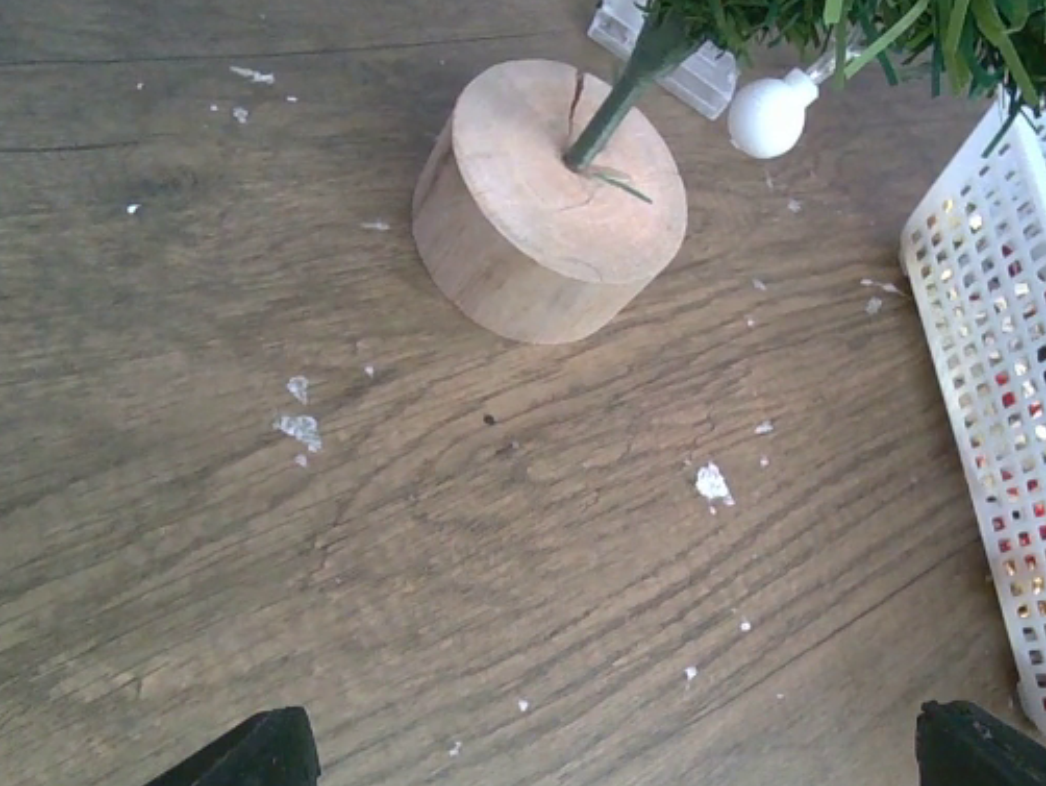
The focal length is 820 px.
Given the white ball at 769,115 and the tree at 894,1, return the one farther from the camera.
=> tree
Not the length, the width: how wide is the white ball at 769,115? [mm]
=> 15
